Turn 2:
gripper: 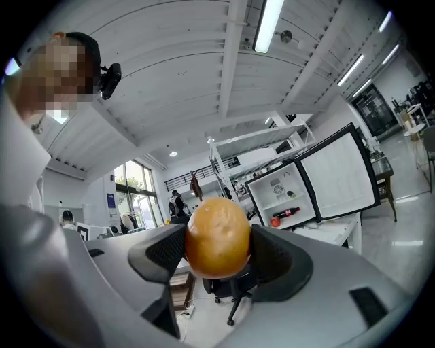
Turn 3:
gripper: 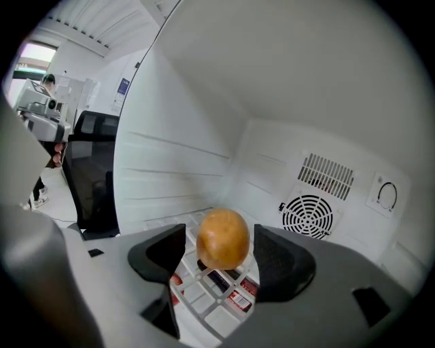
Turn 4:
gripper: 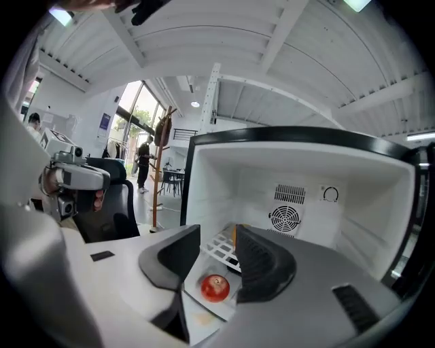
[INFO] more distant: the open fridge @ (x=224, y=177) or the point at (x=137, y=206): the point at (x=137, y=206)
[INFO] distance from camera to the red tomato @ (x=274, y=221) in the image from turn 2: 2 ft
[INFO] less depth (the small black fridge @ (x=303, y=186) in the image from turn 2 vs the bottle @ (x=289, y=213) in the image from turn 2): the small black fridge
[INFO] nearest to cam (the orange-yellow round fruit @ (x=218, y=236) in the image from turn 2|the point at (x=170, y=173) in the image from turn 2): the orange-yellow round fruit @ (x=218, y=236) in the image from turn 2
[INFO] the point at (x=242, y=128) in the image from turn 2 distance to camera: 19 ft
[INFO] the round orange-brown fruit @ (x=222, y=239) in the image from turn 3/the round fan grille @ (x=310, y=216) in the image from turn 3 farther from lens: the round fan grille
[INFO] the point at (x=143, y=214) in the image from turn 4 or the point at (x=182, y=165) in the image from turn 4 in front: the point at (x=143, y=214) in the image from turn 4
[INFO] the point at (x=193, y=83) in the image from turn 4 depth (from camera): 11 ft
